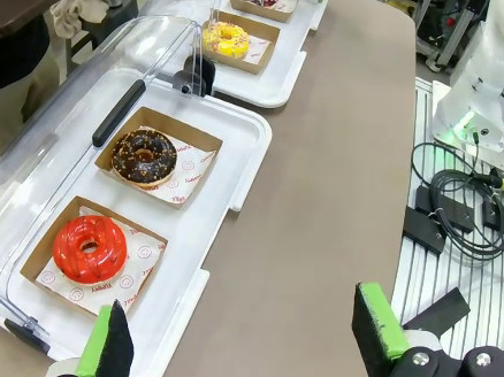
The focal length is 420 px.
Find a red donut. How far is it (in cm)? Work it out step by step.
Position in the image: (90, 246)
Edges: (53, 249), (126, 249)
Size in the image = 126 - 53 = 73 px
True size ≈ 9.1 cm
Depth = focal length * true size / size in the image = 420 * 9.1 / 73 = 52.4 cm
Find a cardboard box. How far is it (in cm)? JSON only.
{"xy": [258, 30], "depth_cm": 80.1}
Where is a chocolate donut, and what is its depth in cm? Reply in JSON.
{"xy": [143, 156], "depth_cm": 58.6}
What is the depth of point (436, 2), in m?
2.471
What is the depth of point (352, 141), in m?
0.679
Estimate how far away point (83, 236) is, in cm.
50.0
